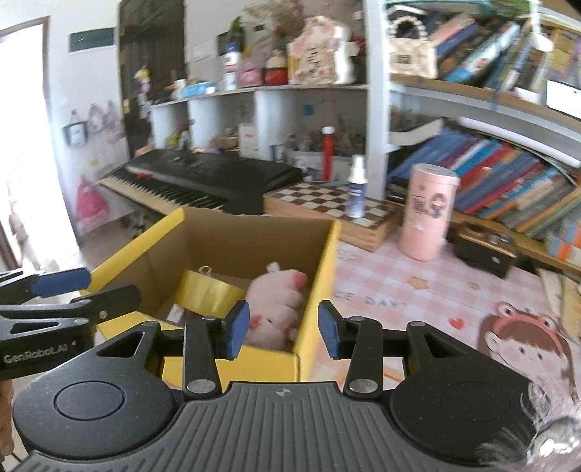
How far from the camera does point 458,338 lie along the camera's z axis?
298 millimetres

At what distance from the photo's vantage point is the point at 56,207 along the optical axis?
1.775m

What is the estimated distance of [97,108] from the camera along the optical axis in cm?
175.2

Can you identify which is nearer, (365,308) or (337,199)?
(365,308)

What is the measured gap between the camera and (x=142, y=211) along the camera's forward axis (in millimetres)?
738

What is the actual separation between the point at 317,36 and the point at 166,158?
0.779 m

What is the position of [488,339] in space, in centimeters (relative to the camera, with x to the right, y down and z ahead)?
(27.5, 14.0, 28.7)

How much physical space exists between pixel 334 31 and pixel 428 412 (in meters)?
0.647

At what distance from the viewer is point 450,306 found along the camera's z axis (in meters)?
0.353

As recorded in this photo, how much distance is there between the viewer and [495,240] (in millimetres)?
405

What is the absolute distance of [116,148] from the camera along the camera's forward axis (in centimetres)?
201.2

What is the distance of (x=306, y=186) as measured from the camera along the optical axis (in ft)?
2.205

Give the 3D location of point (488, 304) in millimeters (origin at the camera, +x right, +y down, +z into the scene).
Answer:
(316, 106, 345)

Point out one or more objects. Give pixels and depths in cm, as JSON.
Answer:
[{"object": "pink canister", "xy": [428, 213], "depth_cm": 42.0}, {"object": "pink plush toy", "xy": [277, 309], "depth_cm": 26.2}, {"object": "pink checked mat", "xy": [421, 291], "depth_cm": 39.0}, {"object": "spray bottle", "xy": [356, 187], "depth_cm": 48.2}, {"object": "chessboard", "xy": [329, 200], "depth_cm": 58.8}]

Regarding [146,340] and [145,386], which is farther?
[146,340]

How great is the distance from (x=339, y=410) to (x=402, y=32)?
2.155ft

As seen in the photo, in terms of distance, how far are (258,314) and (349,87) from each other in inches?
22.80

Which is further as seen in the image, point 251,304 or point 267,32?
point 267,32
